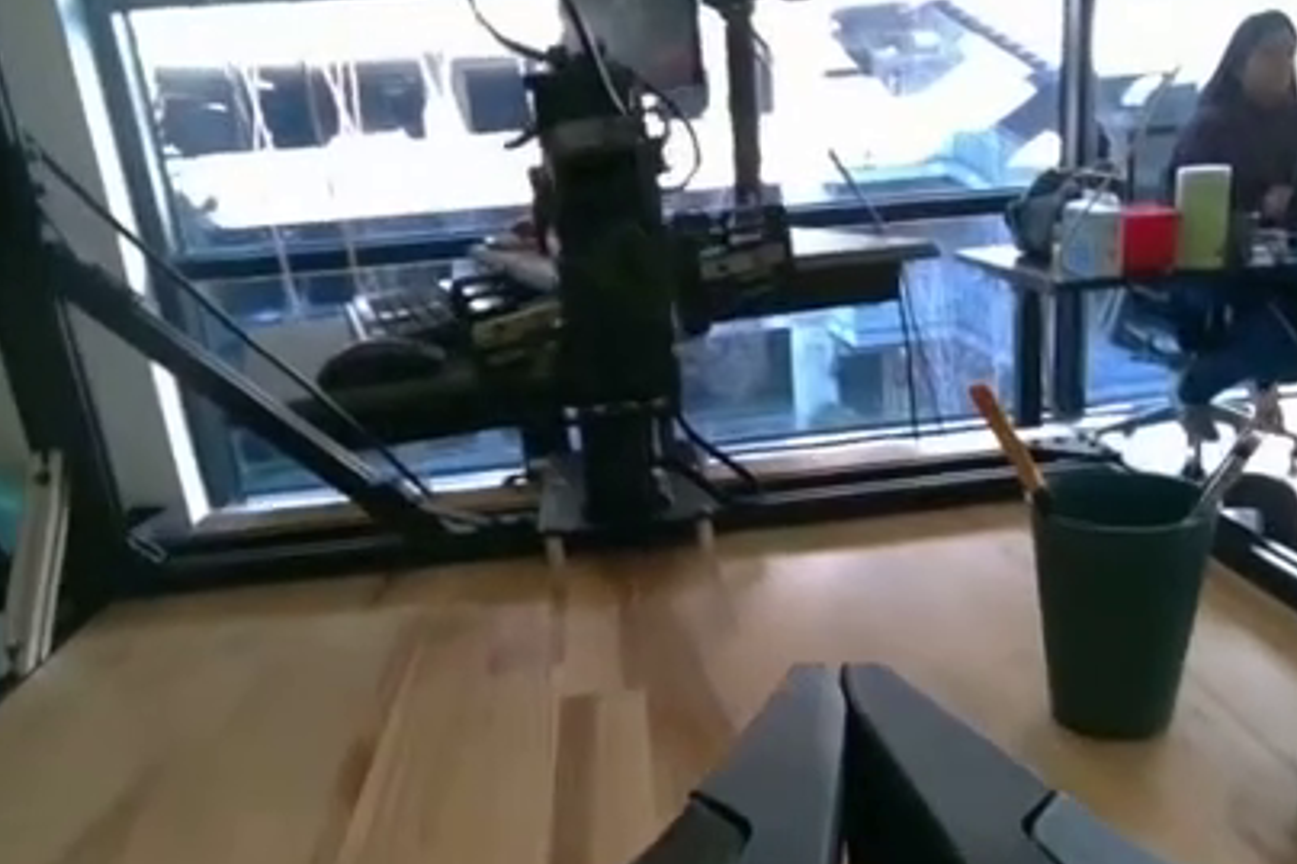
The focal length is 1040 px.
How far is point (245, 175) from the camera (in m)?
3.365
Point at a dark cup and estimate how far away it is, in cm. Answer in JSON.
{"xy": [1125, 541], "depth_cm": 42.5}
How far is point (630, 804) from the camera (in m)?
0.450
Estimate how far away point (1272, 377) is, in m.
3.256
